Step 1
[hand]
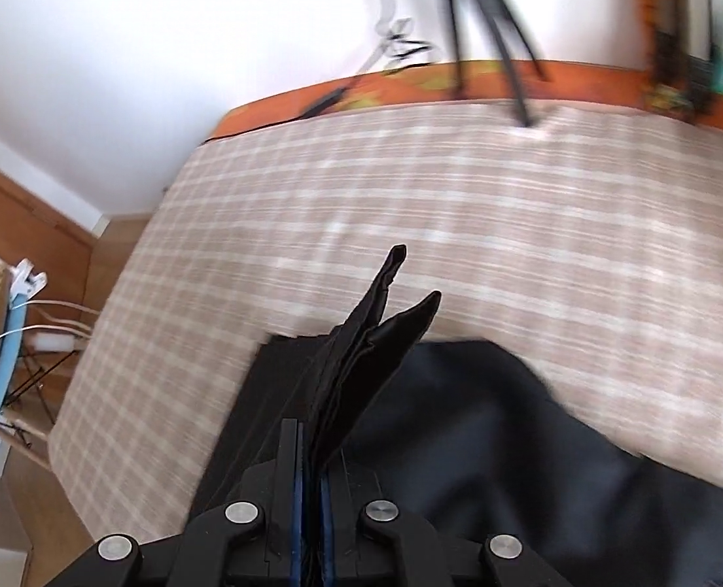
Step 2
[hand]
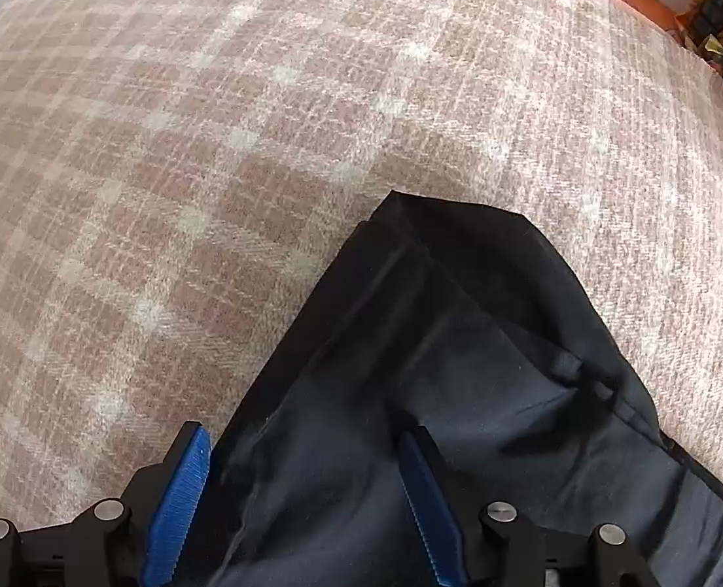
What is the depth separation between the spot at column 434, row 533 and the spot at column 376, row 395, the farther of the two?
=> 2 inches
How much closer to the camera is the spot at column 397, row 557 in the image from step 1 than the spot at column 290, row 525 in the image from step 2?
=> 2 inches
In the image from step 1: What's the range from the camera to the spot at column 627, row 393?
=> 8 inches
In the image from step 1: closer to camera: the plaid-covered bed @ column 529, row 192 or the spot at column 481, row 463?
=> The spot at column 481, row 463
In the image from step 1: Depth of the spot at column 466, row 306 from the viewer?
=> 11 inches
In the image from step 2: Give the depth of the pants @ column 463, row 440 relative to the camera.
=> 5 inches
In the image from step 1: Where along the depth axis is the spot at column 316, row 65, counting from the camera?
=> 17 inches
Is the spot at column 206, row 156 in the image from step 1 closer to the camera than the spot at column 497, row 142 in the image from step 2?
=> No
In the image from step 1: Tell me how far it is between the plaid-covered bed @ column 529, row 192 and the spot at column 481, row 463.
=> 8 inches
